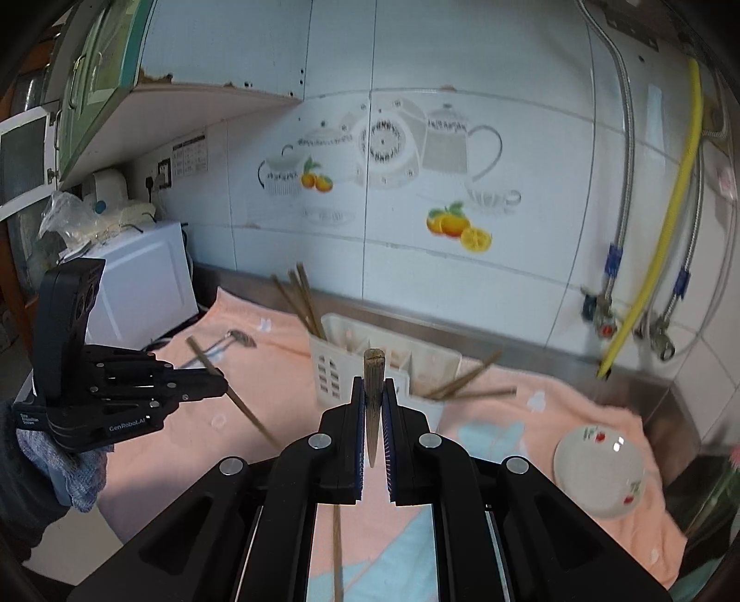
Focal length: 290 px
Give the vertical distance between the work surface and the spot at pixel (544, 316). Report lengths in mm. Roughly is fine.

It's 163 mm up.

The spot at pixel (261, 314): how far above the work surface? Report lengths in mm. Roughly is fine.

Its height is 36 mm.

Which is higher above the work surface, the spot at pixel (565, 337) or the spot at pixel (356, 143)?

The spot at pixel (356, 143) is higher.

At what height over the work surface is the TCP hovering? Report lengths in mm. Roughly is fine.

The tips are 254 mm up.

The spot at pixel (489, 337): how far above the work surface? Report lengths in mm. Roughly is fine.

It's 110 mm up.

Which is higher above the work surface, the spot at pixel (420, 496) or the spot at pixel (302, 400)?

The spot at pixel (420, 496) is higher.

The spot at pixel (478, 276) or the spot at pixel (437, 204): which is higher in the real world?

It's the spot at pixel (437, 204).

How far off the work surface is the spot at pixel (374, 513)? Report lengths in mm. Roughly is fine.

It's 0 mm up.

